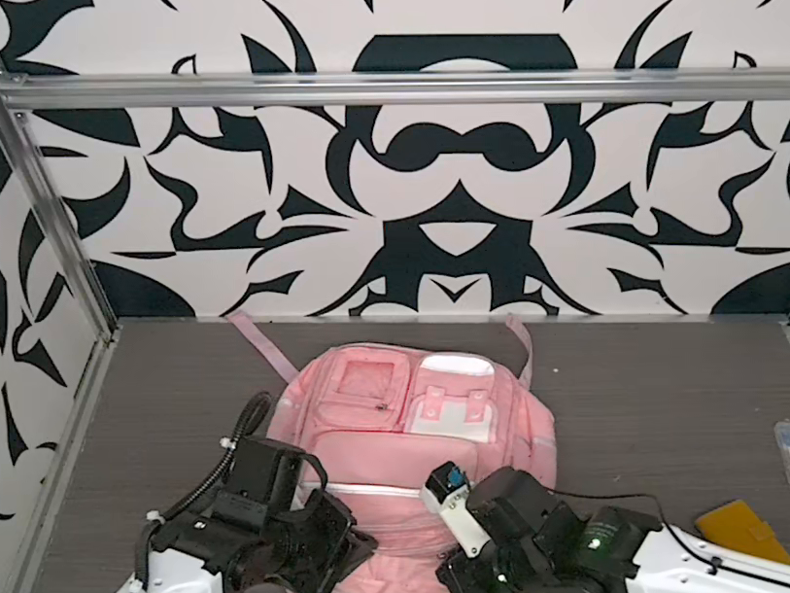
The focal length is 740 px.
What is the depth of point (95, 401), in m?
1.179
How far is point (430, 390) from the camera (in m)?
1.006
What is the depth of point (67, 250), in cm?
114.1
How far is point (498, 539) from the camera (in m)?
0.652
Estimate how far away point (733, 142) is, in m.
1.039
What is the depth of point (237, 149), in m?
1.039
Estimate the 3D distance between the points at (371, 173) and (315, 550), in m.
0.592
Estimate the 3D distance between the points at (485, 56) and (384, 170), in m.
0.219
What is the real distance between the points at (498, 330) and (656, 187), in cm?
33.3
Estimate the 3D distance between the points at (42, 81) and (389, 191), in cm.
48.1
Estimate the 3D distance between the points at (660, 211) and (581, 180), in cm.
13.9
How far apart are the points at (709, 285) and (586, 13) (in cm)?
52.9
